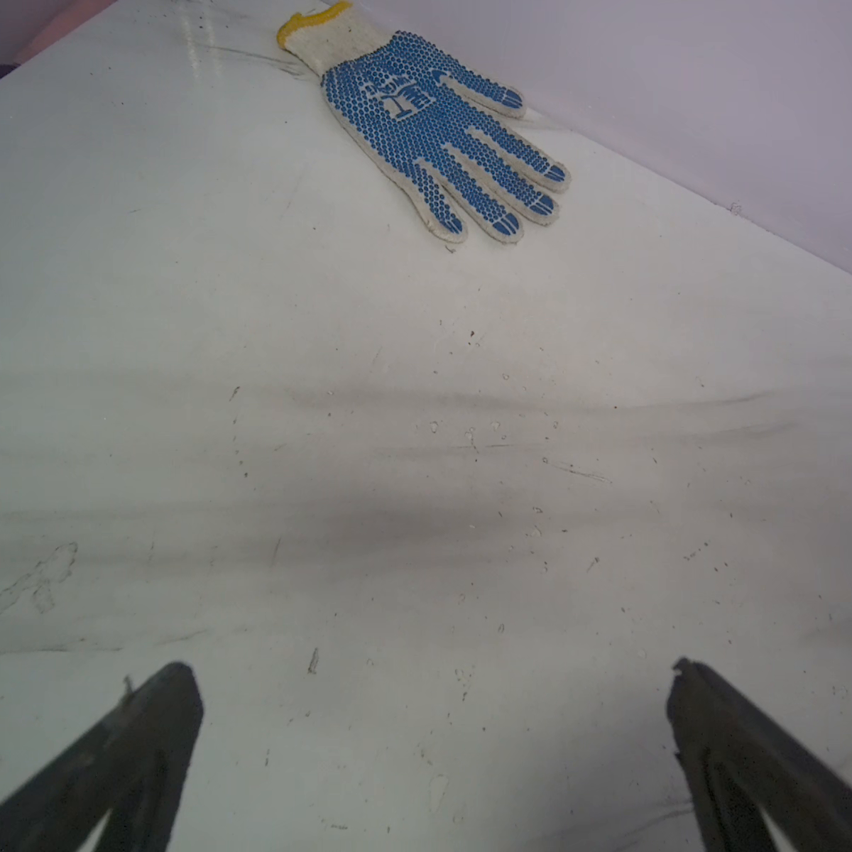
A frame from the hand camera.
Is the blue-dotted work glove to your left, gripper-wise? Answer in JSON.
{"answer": true}

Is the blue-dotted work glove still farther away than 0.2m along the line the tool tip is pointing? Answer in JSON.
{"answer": true}

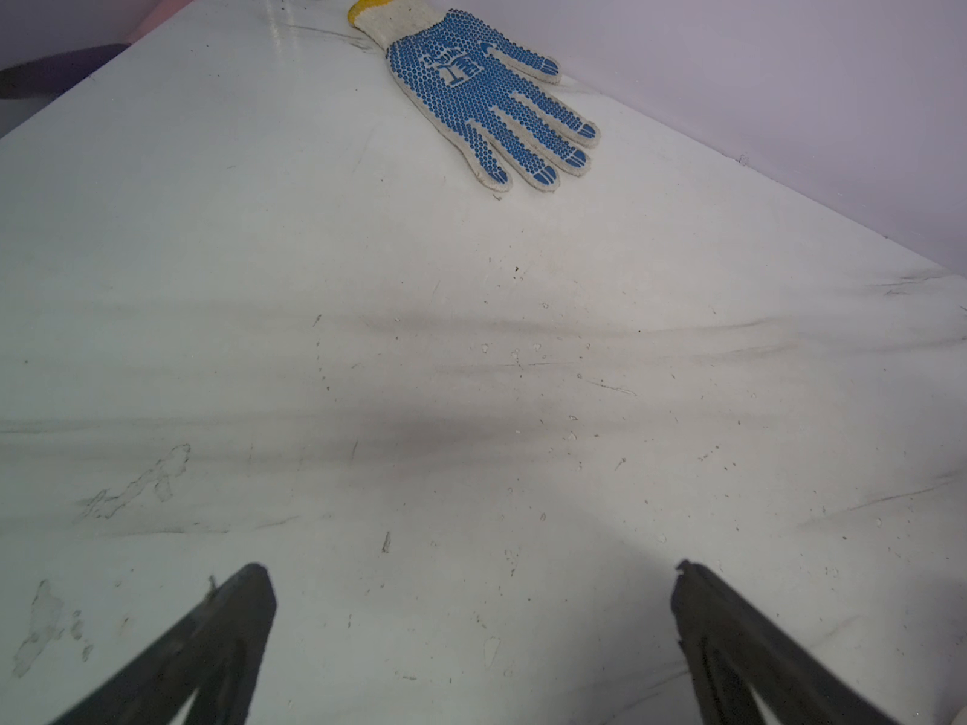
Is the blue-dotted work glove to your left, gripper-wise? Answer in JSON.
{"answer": true}

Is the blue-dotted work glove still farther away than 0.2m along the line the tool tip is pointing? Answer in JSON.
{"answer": true}

